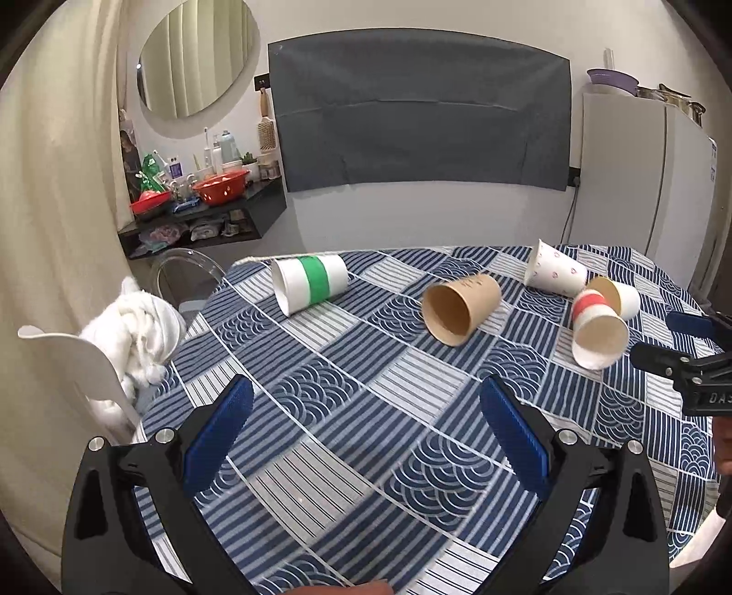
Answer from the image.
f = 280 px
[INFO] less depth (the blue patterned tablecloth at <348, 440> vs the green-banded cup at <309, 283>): blue patterned tablecloth
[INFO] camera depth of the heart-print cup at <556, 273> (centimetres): 33.3
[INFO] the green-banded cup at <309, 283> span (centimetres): 10.5
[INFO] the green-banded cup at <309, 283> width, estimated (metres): 0.064
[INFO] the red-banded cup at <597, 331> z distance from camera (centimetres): 23.5
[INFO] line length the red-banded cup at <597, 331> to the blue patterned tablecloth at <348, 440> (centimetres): 28.7
